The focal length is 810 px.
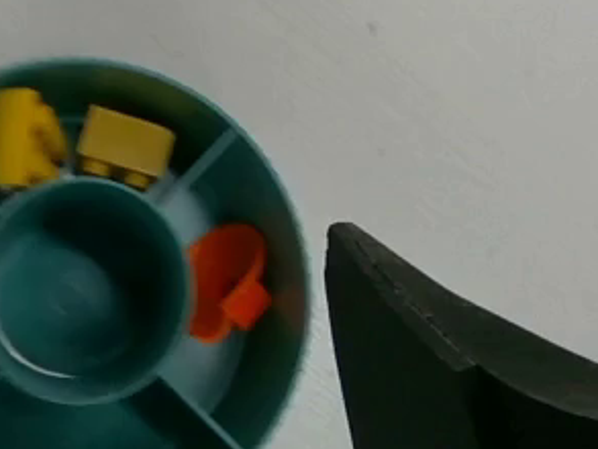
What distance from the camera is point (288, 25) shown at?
37.7 cm

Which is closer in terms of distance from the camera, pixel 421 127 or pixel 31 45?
pixel 31 45

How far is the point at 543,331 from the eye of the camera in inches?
15.82

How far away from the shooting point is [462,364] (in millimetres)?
88

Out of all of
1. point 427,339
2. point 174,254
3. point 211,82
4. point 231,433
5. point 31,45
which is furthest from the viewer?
point 211,82

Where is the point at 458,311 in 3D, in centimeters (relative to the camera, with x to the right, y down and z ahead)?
(1.9, 1.0, 10.4)

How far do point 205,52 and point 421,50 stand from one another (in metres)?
0.108

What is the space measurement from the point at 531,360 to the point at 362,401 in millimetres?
42

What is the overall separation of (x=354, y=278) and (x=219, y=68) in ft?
0.831

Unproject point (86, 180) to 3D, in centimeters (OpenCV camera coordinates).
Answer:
(-6.0, -1.2, 22.2)

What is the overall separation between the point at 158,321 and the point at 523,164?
223 millimetres

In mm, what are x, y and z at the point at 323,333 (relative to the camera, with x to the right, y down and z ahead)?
(10, 47, 366)

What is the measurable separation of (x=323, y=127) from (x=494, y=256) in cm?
10.1

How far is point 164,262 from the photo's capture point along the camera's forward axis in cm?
24.8

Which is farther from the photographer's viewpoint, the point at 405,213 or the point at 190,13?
the point at 405,213

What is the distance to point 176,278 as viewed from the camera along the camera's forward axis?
0.238 m

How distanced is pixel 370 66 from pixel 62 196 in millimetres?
199

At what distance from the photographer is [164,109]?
0.907 ft

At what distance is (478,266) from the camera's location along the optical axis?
0.395 m

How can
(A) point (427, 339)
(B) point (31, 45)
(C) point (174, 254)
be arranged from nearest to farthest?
1. (A) point (427, 339)
2. (C) point (174, 254)
3. (B) point (31, 45)

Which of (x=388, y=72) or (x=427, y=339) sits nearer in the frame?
(x=427, y=339)

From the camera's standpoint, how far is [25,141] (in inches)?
9.74

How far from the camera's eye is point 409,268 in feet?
0.399
